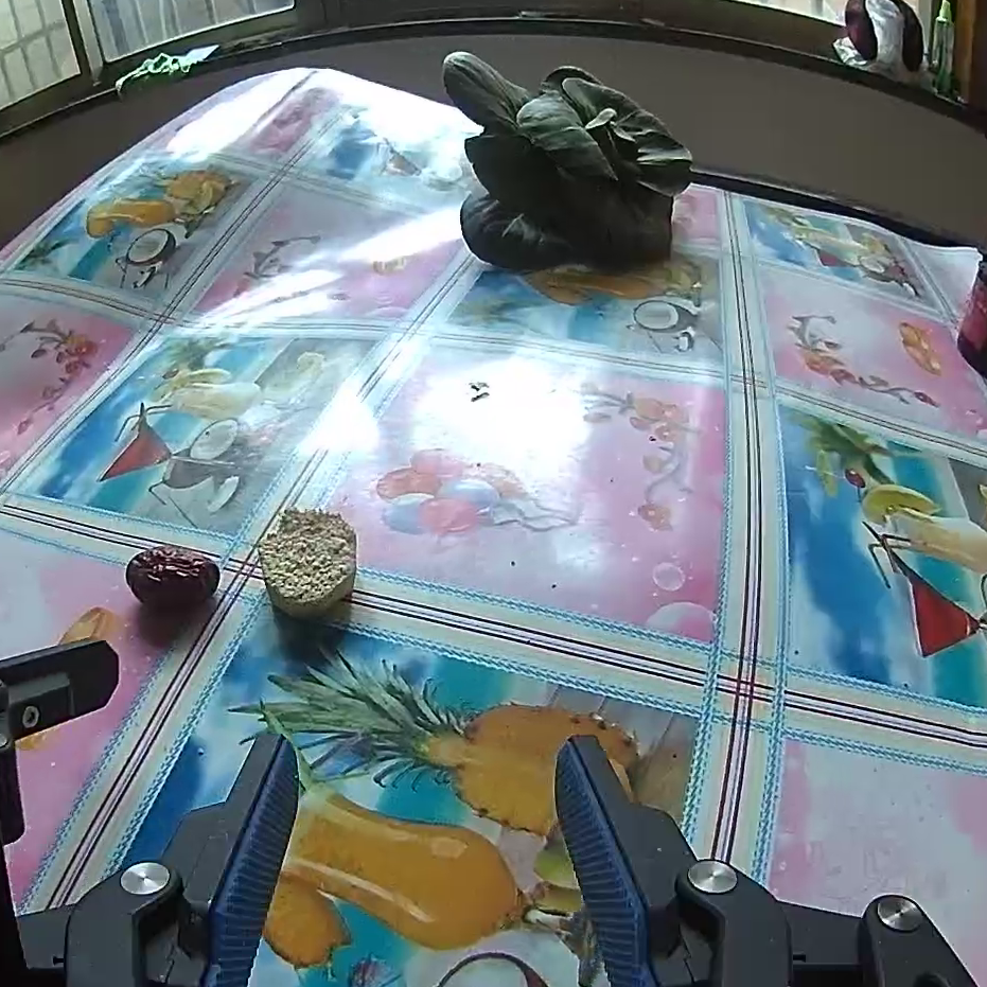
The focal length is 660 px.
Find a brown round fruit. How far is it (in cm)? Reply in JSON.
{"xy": [166, 578], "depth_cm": 18.5}
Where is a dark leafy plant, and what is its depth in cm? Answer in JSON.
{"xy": [579, 172], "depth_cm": 28.8}
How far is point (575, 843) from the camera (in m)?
0.100
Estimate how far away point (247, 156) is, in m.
0.370
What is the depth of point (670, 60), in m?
0.765
